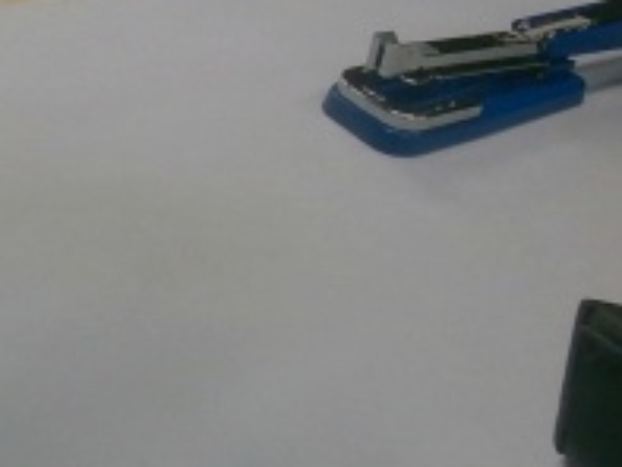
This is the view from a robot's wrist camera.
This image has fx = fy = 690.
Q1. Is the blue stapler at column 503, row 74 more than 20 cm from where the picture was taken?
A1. Yes.

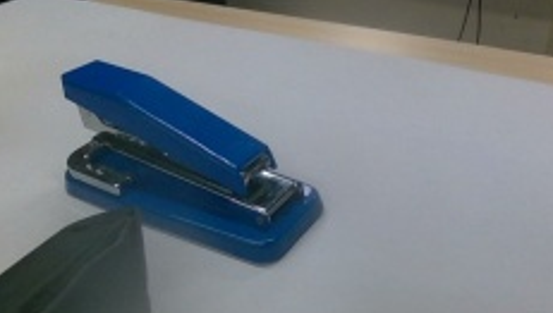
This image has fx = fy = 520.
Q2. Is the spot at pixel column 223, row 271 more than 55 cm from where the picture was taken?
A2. No.

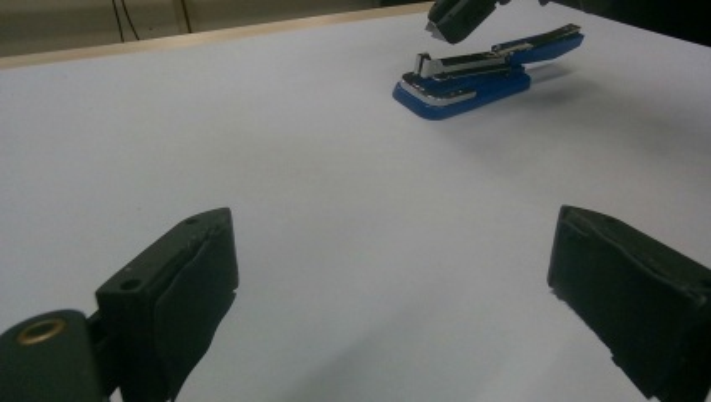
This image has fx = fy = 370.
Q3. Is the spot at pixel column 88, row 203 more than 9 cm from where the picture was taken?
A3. Yes.

